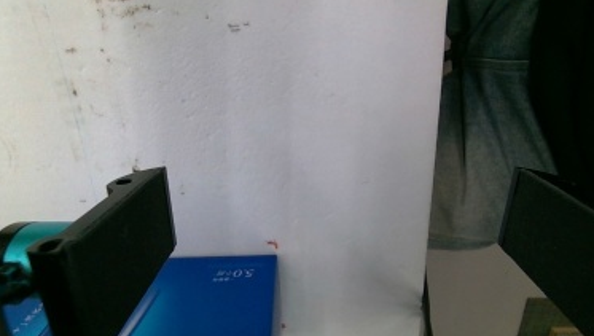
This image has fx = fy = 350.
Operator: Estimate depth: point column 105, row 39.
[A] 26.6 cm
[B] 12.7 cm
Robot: A
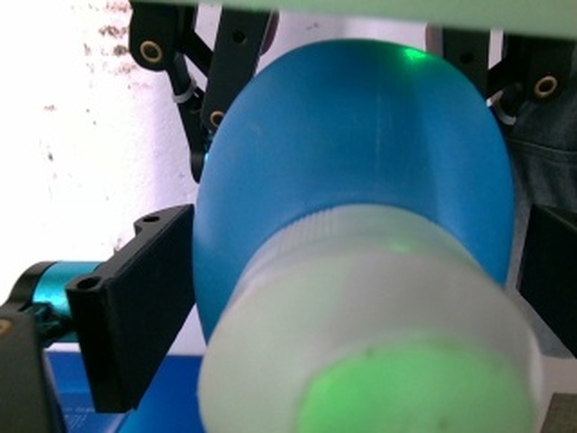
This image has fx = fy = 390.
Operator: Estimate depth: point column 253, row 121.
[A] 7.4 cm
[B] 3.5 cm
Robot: A
